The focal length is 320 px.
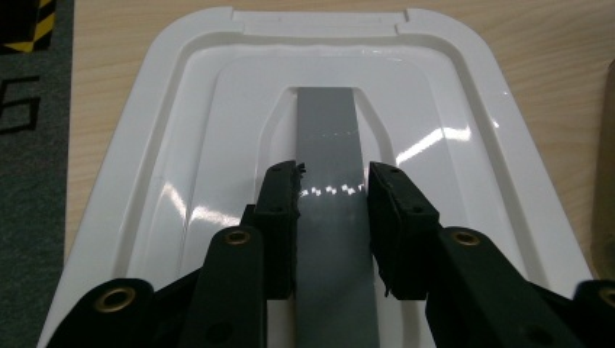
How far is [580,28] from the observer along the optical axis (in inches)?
10.08

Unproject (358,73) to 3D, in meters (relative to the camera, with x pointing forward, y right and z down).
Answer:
(0.199, 0.033, -0.064)

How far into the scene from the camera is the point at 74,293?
0.101 metres

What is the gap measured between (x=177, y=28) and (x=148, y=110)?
6.9 cm

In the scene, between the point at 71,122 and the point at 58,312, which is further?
the point at 71,122

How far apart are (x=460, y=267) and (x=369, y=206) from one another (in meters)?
0.052

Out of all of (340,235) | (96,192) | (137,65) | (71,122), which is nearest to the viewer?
(340,235)

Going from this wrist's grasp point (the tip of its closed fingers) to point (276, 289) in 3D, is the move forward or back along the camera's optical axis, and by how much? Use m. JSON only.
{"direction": "back", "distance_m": 0.032}

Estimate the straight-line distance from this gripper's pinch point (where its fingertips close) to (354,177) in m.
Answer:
0.020

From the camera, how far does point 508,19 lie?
25.3cm

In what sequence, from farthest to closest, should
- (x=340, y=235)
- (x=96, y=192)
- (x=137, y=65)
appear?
1. (x=137, y=65)
2. (x=96, y=192)
3. (x=340, y=235)

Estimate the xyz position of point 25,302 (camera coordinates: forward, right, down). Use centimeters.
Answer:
(69.1, -62.3, 28.3)

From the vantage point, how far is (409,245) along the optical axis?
0.078 meters

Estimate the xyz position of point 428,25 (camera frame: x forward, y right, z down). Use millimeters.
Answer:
(216, 84, -103)

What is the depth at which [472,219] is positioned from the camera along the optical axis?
0.158 metres

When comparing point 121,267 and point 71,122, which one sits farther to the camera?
point 71,122

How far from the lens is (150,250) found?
128 millimetres

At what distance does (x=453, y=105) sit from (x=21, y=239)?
0.965 m

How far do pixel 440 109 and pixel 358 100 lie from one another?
0.165 ft

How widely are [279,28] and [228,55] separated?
39mm

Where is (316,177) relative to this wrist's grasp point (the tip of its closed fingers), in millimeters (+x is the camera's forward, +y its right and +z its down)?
(16, -6, -6)

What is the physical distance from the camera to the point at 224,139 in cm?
17.1

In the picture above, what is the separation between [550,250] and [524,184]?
0.116ft

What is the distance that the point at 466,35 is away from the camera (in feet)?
0.707

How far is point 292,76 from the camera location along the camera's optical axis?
196mm

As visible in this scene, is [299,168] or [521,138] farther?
[521,138]

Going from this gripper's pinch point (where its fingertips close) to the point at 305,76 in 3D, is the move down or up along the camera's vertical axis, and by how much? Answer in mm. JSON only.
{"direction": "up", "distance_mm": 69}
